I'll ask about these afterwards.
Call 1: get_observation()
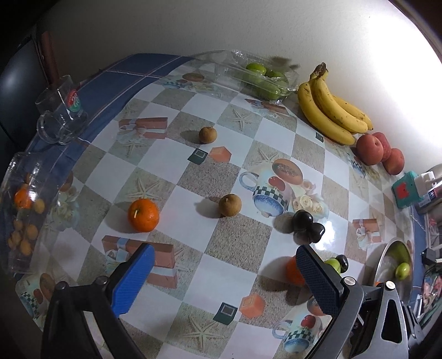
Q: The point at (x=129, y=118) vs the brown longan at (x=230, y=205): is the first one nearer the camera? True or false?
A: False.
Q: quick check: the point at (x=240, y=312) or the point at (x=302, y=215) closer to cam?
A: The point at (x=240, y=312).
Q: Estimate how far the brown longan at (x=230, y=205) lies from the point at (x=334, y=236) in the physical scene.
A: 171 millimeters.
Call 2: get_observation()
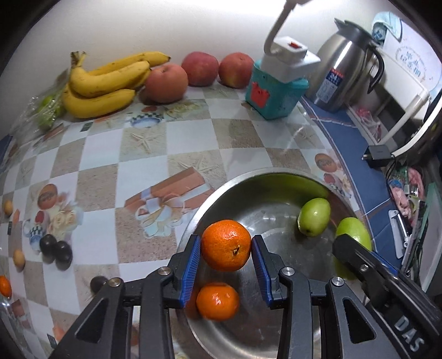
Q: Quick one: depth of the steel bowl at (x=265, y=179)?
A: 179 millimeters.
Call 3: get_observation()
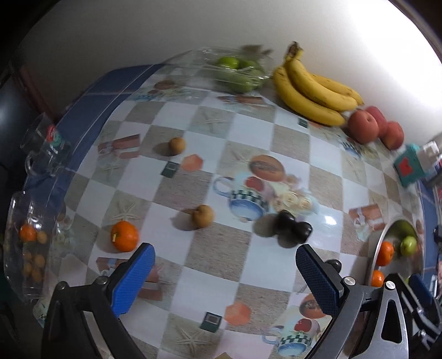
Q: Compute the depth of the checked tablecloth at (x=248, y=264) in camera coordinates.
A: 184 millimeters.
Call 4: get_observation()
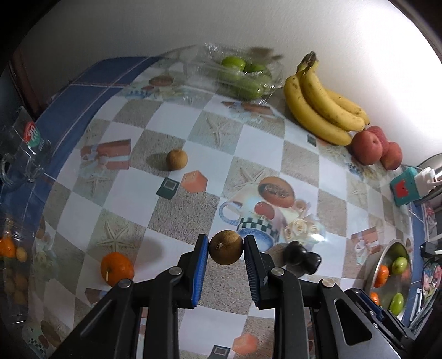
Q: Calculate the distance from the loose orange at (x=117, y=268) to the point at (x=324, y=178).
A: 297 millimeters.
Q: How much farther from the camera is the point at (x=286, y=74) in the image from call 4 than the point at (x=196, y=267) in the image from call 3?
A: 116 millimeters.
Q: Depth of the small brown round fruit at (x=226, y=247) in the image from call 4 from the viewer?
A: 113 millimeters.
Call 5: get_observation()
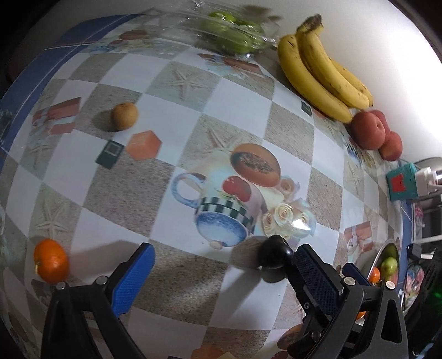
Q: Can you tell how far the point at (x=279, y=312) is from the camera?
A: 134 millimeters.
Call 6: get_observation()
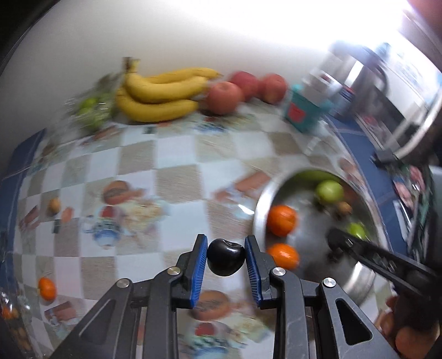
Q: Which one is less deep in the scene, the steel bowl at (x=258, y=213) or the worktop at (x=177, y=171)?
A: The steel bowl.
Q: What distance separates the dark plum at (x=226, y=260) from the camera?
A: 108 millimeters.
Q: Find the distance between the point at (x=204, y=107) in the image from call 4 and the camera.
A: 245 millimeters.
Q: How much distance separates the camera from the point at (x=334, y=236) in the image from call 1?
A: 213 millimeters.
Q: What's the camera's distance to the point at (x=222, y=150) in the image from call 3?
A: 241 millimeters.
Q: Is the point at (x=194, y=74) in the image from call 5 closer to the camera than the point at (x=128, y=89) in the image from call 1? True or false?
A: True.
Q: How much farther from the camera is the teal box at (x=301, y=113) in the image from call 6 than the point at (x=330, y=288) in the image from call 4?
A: 242 millimeters.
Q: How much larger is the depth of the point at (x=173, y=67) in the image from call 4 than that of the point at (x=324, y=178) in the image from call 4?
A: 58 millimeters.
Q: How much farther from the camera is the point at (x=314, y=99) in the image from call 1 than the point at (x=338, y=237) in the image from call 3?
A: 85 millimeters.
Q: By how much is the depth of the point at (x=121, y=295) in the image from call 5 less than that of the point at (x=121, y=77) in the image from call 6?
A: 224 millimeters.
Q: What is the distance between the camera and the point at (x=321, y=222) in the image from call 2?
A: 163 millimeters.
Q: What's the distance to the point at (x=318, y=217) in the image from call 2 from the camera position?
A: 163 millimeters.
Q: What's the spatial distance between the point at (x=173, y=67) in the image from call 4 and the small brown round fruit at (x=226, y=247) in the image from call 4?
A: 387 millimeters.
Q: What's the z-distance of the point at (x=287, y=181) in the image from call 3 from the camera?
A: 225 millimeters.
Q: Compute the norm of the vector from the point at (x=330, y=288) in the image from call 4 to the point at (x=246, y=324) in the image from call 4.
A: 139 millimeters.
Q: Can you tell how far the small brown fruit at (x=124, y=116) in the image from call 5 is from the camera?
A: 112 millimeters.
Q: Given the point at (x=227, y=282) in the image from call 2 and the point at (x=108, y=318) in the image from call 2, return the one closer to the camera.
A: The point at (x=108, y=318) in the image from call 2.
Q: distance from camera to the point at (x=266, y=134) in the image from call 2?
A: 249 millimeters.
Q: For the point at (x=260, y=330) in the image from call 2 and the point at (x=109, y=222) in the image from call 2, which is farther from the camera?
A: The point at (x=109, y=222) in the image from call 2.
